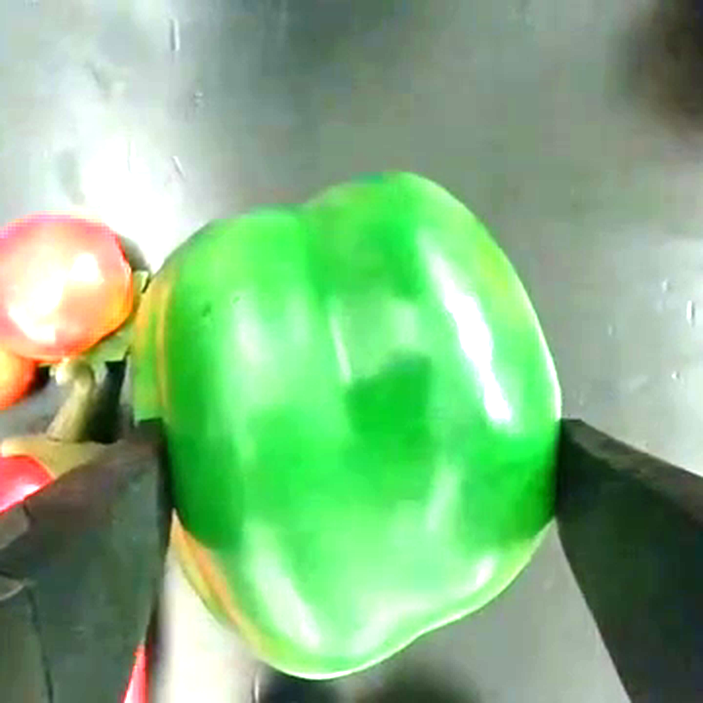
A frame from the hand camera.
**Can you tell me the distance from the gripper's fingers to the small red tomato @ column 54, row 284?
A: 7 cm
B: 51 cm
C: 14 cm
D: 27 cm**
A

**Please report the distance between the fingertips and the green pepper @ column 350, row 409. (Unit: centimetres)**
2 cm

